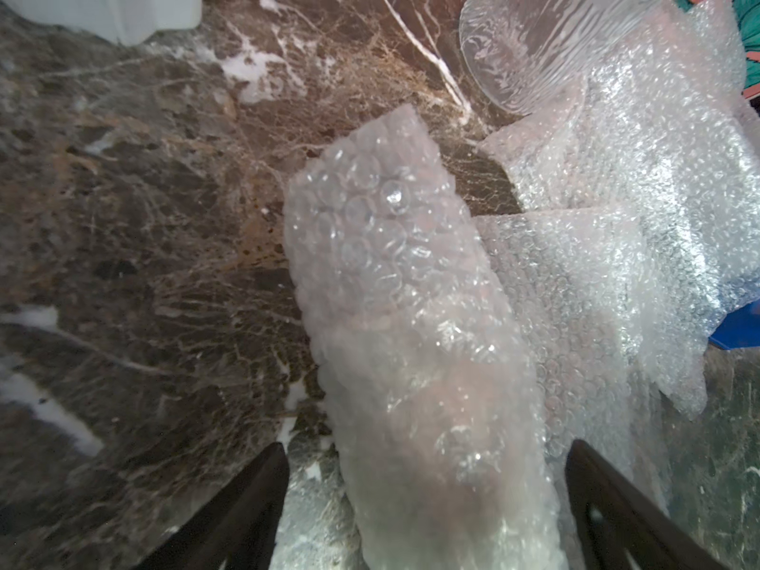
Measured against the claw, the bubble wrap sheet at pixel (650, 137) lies right.
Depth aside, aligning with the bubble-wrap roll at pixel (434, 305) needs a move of zero centimetres right and three centimetres up.
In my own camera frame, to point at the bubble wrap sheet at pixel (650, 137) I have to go up.
